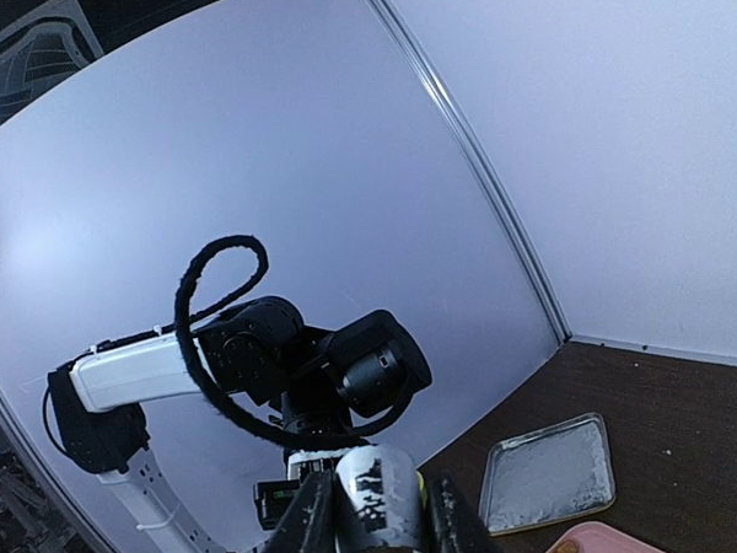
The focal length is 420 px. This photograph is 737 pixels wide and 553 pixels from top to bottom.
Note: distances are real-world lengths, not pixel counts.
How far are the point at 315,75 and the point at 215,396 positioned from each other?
0.603 m

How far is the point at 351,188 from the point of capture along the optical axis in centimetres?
71.7

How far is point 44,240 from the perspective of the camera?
55.7cm

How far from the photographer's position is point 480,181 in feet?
2.595

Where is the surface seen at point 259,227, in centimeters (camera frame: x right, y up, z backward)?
(-17.9, 7.9, -66.9)

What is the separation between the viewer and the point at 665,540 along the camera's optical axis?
11.70 inches

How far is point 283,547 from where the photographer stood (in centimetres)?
6.2

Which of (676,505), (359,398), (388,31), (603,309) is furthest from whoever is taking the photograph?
(388,31)

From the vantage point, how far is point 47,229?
55.8 centimetres

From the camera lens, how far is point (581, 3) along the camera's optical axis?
40.8cm

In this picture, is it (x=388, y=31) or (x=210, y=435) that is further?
(x=388, y=31)

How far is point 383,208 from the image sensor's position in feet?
2.407

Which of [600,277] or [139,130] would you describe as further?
[600,277]

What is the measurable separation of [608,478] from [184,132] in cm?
81.6

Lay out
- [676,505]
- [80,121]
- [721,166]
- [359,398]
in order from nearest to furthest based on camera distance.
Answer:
[359,398], [676,505], [721,166], [80,121]

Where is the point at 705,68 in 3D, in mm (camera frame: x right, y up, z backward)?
(376, 230, -317)

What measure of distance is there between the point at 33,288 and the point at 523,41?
88.8 cm

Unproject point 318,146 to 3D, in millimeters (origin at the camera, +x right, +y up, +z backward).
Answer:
(-87, 225, -699)

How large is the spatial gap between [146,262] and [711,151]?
2.694 feet

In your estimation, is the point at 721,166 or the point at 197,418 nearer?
the point at 721,166

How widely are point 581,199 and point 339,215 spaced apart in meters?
0.410

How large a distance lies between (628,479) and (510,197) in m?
0.558

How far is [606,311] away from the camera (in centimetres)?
69.1
